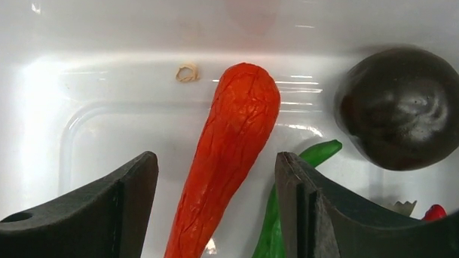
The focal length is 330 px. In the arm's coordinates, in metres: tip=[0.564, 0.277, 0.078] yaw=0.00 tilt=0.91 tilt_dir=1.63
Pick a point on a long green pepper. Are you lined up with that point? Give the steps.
Long green pepper: pixel (318, 154)
Spot straight below the gripper: (217, 156)
Offset right in the image ≈ 0.055 m
Offset up in the image ≈ -0.001 m
Image right, in the arm's axes = (cos(yaw), sin(yaw)) = (cos(0.00), sin(0.00)) = (1.000, 0.000)
Image up, in the arm's axes = (-sin(yaw), cos(yaw)) = (0.000, 1.000)
Move = offset right × image right + offset up × image up = 0.055 × (1.000, 0.000) + (-0.001) × (0.000, 1.000) = (0.055, -0.001) m
New position = tip + move = (0.564, 0.277) + (0.055, -0.001) = (0.619, 0.276) m
Length of the move = √(0.055² + (-0.001)²) = 0.055 m
Lined up (within 0.02 m)? 0.055 ≥ 0.02, so no
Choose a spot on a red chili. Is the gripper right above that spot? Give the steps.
Red chili: pixel (245, 107)
Spot straight below the gripper: (217, 156)
Offset right in the image ≈ 0.014 m
Offset up in the image ≈ 0.023 m
Image right, in the arm's axes = (cos(yaw), sin(yaw)) = (cos(0.00), sin(0.00)) = (1.000, 0.000)
Image up, in the arm's axes = (-sin(yaw), cos(yaw)) = (0.000, 1.000)
Move = offset right × image right + offset up × image up = 0.014 × (1.000, 0.000) + 0.023 × (0.000, 1.000) = (0.014, 0.023) m
New position = tip + move = (0.564, 0.277) + (0.014, 0.023) = (0.578, 0.300) m
Length of the move = √(0.014² + 0.023²) = 0.027 m
Lined up (within 0.02 m)? 0.027 ≥ 0.02, so no
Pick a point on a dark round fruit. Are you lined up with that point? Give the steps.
Dark round fruit: pixel (402, 107)
Spot straight below the gripper: (217, 156)
Offset right in the image ≈ 0.085 m
Offset up in the image ≈ 0.022 m
Image right, in the arm's axes = (cos(yaw), sin(yaw)) = (cos(0.00), sin(0.00)) = (1.000, 0.000)
Image up, in the arm's axes = (-sin(yaw), cos(yaw)) = (0.000, 1.000)
Move = offset right × image right + offset up × image up = 0.085 × (1.000, 0.000) + 0.022 × (0.000, 1.000) = (0.085, 0.022) m
New position = tip + move = (0.564, 0.277) + (0.085, 0.022) = (0.649, 0.299) m
Length of the move = √(0.085² + 0.022²) = 0.088 m
Lined up (within 0.02 m)? 0.088 ≥ 0.02, so no
